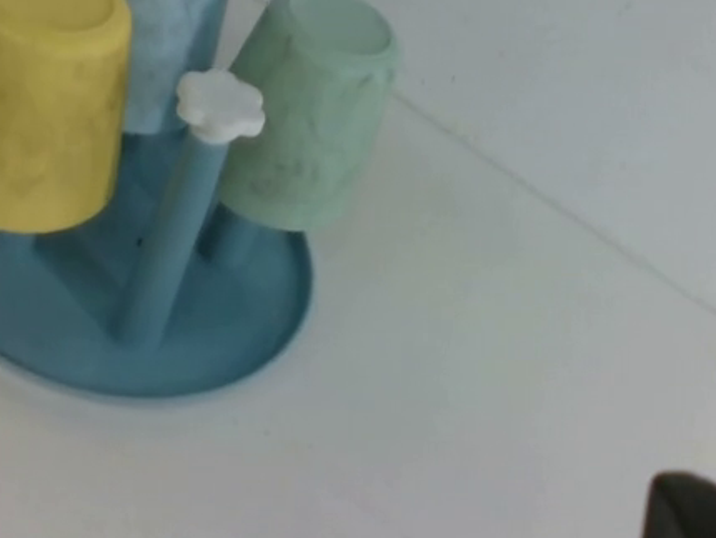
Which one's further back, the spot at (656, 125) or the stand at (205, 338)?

spot at (656, 125)

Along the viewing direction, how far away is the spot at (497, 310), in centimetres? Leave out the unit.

55.1

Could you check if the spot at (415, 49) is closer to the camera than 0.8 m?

Yes.

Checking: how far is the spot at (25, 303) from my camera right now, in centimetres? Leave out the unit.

43.1

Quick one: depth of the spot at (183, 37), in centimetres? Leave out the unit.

41.7

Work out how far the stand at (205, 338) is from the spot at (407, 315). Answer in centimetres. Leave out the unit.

11.5

